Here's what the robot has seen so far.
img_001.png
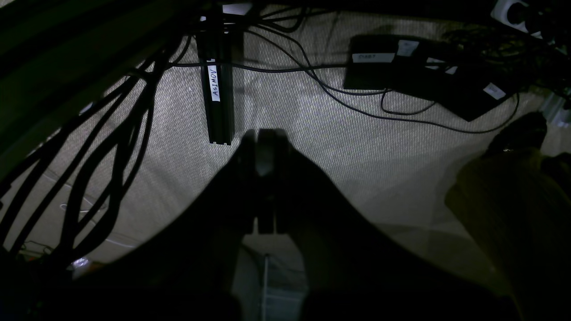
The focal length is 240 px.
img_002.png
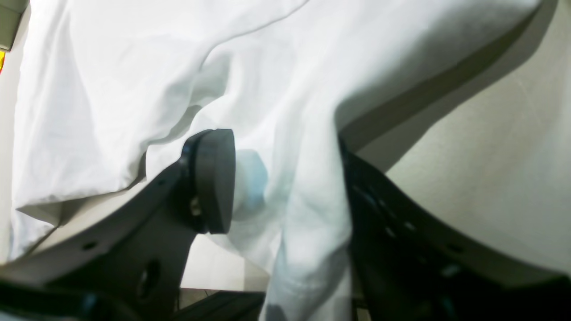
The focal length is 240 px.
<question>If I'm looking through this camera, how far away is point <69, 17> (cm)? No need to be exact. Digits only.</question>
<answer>27</answer>
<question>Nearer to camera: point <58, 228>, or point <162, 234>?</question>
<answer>point <162, 234></answer>
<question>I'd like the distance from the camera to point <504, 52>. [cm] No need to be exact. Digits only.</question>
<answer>10</answer>
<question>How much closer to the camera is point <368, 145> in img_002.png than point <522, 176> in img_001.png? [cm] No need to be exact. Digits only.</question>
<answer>49</answer>
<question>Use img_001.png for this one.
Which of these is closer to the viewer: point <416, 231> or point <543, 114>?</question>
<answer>point <543, 114></answer>
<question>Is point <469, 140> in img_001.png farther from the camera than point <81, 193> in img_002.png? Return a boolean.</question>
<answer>true</answer>
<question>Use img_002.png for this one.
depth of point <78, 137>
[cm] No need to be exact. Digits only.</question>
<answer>23</answer>
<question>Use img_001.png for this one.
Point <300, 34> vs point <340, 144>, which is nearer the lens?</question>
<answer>point <300, 34></answer>
